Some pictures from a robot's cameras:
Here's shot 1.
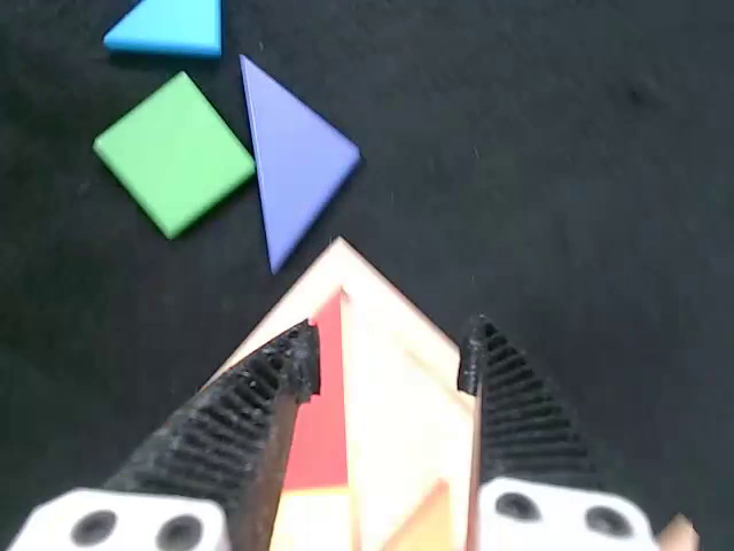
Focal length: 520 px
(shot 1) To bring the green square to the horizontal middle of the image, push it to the right.
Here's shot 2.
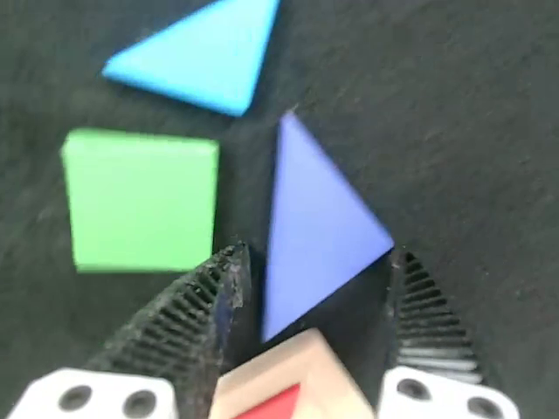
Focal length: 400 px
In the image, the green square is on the left.
